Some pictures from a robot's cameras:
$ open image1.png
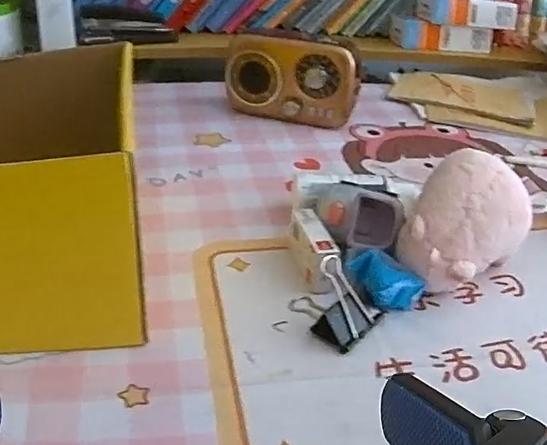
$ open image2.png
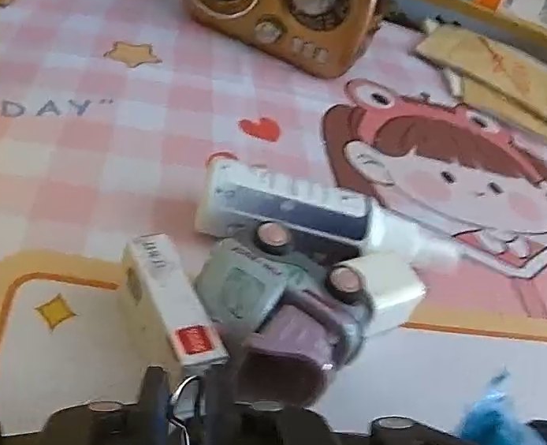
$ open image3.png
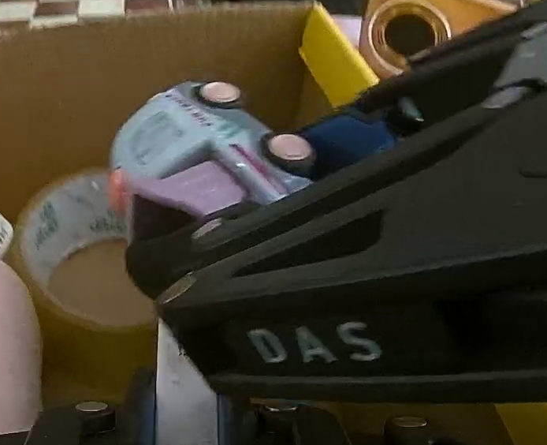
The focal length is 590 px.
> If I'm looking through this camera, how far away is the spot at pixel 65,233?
256 mm
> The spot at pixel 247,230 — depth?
98 mm
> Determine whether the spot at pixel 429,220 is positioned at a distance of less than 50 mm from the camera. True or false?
false
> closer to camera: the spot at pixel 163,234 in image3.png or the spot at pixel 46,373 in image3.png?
the spot at pixel 163,234 in image3.png
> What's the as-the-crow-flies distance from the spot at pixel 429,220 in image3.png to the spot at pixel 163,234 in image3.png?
89 mm
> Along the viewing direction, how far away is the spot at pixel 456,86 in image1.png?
740 mm
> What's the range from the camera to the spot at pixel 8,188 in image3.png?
248 mm
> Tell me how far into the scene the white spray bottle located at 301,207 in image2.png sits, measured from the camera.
239 mm
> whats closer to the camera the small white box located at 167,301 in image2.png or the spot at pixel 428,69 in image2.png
the small white box located at 167,301 in image2.png
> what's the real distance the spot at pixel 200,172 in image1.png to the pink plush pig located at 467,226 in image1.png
249 mm
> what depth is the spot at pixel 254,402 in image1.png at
292 mm
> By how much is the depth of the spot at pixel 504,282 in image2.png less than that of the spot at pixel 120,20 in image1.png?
428 mm
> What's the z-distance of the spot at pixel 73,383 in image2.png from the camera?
185 mm
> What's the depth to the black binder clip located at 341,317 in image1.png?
333 mm
